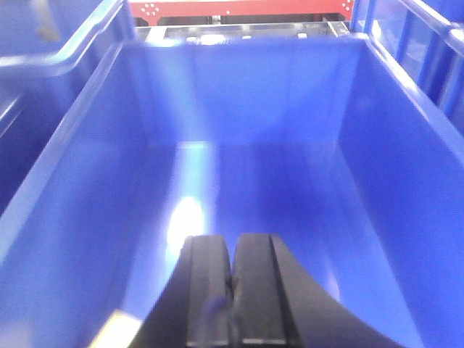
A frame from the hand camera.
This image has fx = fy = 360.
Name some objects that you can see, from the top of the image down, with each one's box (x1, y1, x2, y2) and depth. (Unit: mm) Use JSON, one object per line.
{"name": "blue plastic bin", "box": [0, 0, 134, 213], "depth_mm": 404}
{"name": "blue plastic bin", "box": [0, 0, 102, 56], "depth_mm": 675}
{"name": "blue plastic bin", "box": [0, 36, 464, 348], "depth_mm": 575}

